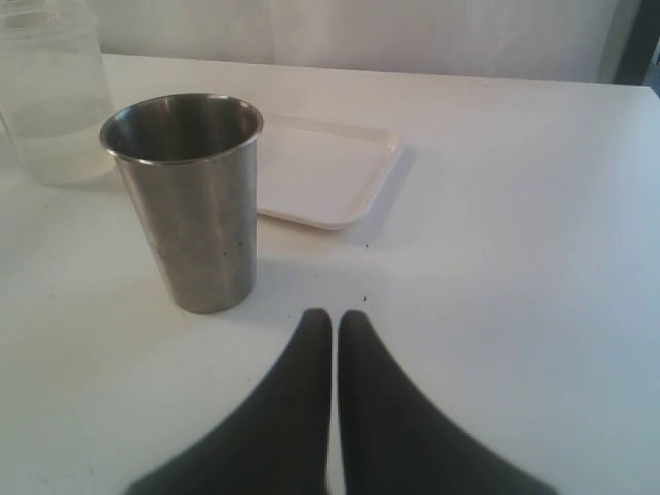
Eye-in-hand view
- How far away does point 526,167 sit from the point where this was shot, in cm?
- 48.8 cm from the camera.
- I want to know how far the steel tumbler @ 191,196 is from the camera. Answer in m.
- The depth is 0.265 m.
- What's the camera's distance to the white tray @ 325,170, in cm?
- Close to 48.6 cm.
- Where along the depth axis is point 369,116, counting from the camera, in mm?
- Maybe 592 mm.
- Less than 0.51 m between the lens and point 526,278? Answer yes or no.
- Yes
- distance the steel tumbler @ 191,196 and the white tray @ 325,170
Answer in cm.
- I'd say 23.4 cm.
